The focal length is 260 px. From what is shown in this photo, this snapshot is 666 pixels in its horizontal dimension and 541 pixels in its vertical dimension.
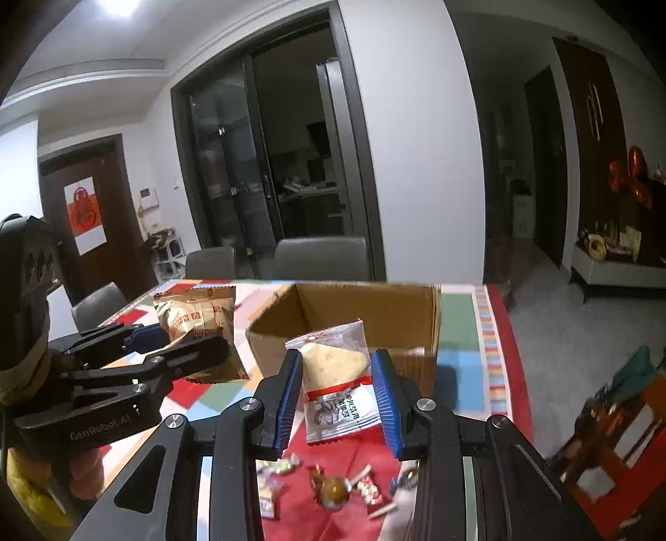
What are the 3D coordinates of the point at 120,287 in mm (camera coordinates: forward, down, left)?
(1751, 7, 1995)

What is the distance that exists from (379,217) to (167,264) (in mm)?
1911

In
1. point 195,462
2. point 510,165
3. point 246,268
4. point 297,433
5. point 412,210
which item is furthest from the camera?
point 510,165

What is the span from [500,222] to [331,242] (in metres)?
3.071

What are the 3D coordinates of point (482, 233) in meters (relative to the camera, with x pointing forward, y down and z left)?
(1.220, -0.288, -0.791)

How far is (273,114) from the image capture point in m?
3.223

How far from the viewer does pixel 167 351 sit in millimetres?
115

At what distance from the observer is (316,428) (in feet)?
0.346

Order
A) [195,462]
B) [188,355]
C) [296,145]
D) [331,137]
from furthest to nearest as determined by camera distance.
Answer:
[296,145] → [331,137] → [188,355] → [195,462]

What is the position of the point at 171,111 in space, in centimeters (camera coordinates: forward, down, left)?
(146.6, -149.6, 141.3)

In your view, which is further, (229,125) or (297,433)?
(229,125)

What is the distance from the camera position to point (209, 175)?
1.789 m

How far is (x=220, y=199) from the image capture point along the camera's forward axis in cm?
186.8

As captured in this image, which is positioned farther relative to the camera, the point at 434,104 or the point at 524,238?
the point at 524,238

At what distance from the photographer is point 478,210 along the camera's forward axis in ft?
3.842

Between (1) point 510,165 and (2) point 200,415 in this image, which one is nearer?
(2) point 200,415

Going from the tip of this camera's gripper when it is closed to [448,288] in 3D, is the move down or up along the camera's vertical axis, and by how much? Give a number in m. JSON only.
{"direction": "up", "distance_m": 0.031}

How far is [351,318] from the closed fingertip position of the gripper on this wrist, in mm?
291

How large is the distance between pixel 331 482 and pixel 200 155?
2.297m

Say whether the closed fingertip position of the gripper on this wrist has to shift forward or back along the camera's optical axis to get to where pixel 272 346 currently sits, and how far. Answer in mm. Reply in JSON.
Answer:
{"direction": "forward", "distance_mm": 168}

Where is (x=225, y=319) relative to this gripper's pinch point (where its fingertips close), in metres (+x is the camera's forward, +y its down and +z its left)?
(0.028, -0.015, 0.075)

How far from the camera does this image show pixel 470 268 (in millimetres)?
1333

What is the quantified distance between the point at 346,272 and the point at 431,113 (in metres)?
0.969

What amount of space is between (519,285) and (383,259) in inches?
53.74

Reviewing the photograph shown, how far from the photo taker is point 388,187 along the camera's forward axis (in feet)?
4.273

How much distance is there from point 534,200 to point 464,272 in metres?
2.327

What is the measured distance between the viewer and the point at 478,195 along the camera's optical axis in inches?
44.68
